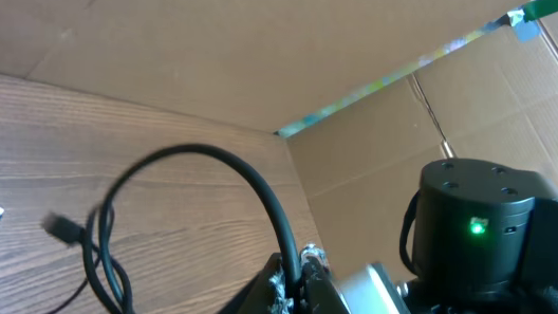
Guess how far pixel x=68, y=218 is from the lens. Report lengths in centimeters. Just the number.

49.9

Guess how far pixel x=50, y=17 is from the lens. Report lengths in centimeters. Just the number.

45.0

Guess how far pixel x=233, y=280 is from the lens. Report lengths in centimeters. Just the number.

69.5

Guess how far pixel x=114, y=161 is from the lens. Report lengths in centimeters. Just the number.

59.7

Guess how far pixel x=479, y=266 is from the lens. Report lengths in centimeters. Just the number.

16.7

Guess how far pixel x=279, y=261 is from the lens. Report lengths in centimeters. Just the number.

8.6

